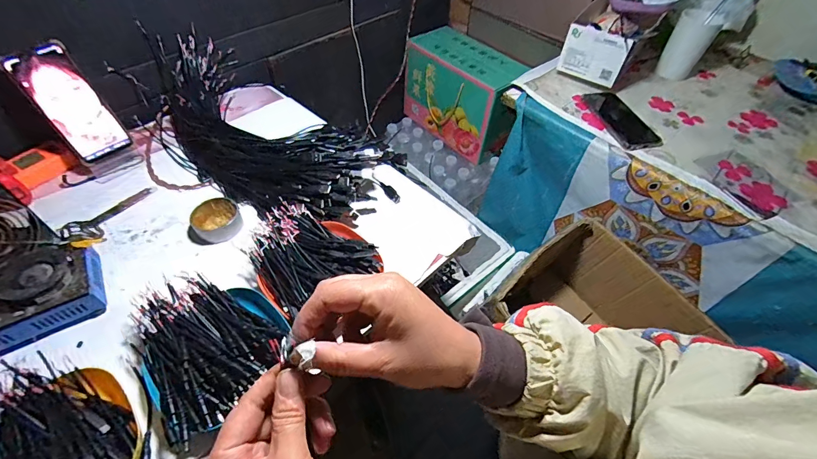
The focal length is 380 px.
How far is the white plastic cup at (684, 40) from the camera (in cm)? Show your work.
Edges: (705, 10), (671, 80)
True span ≈ 16.5 cm
Span in pixels = sqrt((705 - 671)^2 + (80 - 10)^2) = 78 px
Distance from the camera = focal length * true span / span in pixels = 380 * 16.5 / 78 = 80.4 cm
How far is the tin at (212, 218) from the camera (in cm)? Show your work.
Edges: (189, 221), (242, 221)
True span ≈ 7.8 cm
Span in pixels = 242 - 189 = 53 px
Distance from the camera = focal length * true span / span in pixels = 380 * 7.8 / 53 = 55.9 cm
